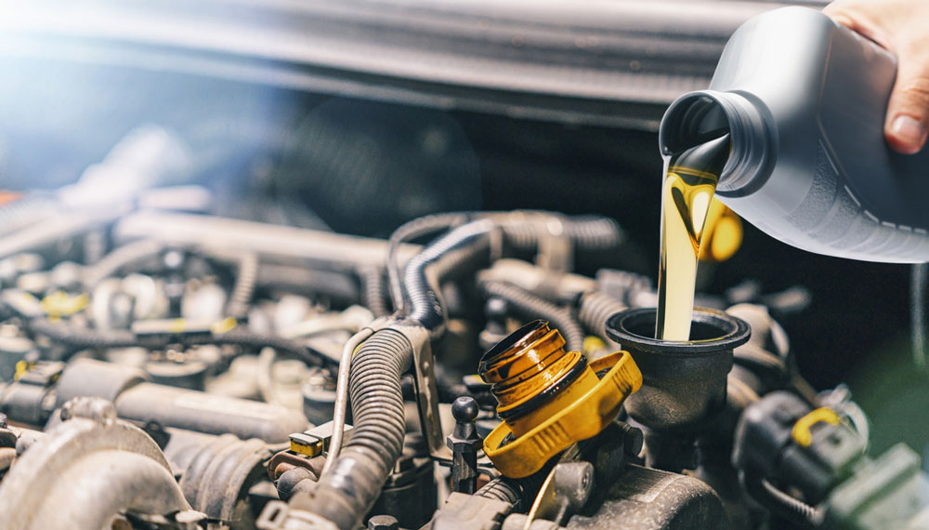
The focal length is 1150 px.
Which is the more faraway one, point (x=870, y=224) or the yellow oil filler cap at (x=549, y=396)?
point (x=870, y=224)

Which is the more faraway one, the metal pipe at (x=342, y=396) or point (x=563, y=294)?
point (x=563, y=294)

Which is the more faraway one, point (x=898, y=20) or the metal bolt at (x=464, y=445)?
point (x=898, y=20)

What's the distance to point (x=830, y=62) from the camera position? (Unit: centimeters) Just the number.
48.2

